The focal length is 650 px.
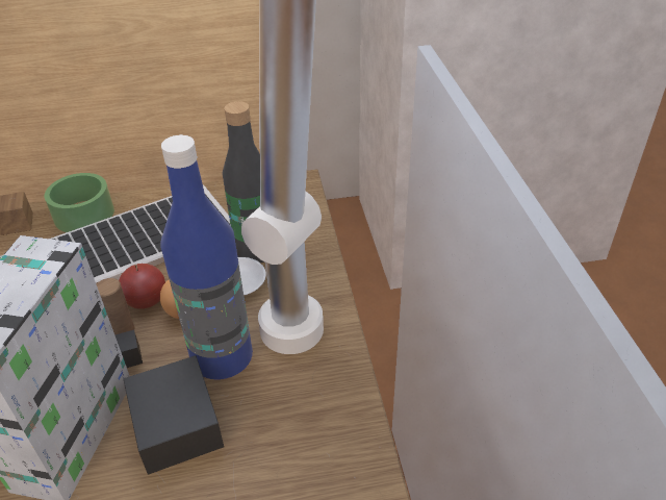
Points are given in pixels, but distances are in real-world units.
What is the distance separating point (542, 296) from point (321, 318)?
266 millimetres

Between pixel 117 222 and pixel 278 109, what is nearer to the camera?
pixel 278 109

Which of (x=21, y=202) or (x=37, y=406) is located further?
(x=21, y=202)

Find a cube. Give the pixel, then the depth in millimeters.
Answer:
[15,214], 961 millimeters

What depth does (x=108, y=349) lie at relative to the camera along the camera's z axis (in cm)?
70.1

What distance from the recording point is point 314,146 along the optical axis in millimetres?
2263

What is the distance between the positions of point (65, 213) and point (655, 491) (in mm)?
822

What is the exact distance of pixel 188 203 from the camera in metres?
0.624

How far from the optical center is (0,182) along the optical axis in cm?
130.6

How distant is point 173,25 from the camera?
45.77 inches

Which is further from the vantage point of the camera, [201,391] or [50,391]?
[201,391]

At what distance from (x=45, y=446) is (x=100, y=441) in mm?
107

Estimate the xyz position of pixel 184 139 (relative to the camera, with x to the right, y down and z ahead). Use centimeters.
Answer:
(-13.8, -10.3, 60.3)

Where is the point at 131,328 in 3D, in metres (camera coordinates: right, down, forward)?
(-0.255, 0.099, 0.819)

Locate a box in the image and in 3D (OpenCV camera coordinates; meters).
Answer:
(172, 415), at (-0.168, 0.172, 0.676)

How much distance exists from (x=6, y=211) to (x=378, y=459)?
0.656 meters

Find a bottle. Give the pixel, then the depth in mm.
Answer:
[240,173], 823 mm

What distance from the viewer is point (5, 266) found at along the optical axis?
0.599 metres

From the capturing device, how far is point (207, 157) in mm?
1351

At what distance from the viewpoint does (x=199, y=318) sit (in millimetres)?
698
